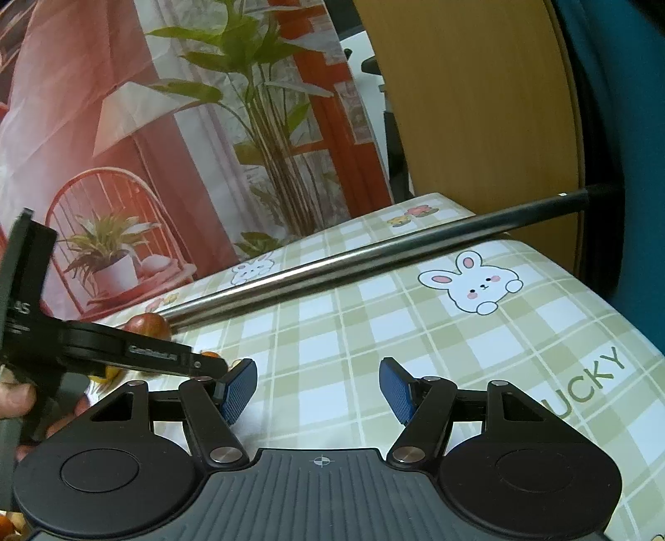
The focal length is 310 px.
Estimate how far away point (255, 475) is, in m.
0.05
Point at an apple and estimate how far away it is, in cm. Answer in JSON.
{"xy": [148, 325], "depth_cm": 30.9}
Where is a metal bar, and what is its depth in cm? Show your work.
Position in the image: (374, 254)
Edge pixels: (388, 239), (397, 268)
Apparent span = √((397 - 388)² + (268 - 239)²) = 30 px
Physical span ≈ 3.3 cm
Depth = focal length · physical span / apparent span = 310 · 3.3 / 30 = 34.1 cm
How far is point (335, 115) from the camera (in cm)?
58.7
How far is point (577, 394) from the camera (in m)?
0.13
